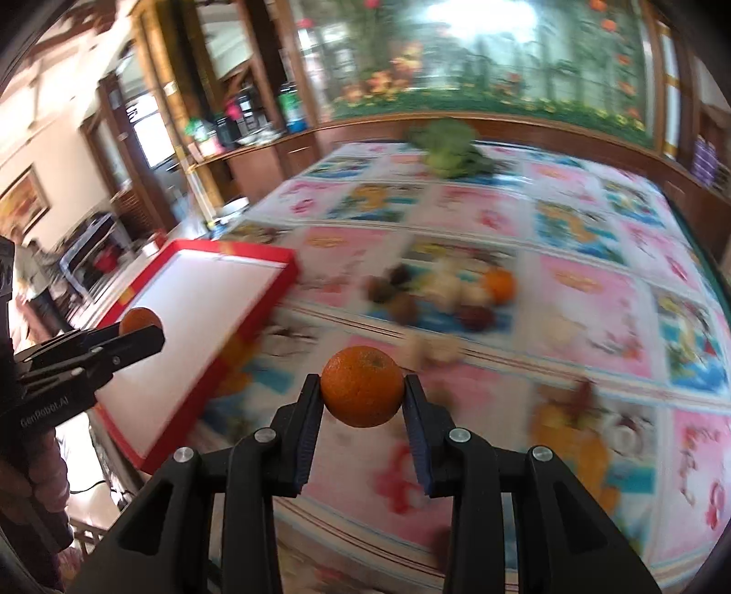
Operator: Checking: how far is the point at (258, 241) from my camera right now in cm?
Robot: approximately 37.2 centimetres
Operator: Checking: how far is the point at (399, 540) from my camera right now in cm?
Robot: approximately 11.3 centimetres
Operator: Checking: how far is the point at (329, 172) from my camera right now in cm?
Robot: approximately 51.5 centimetres
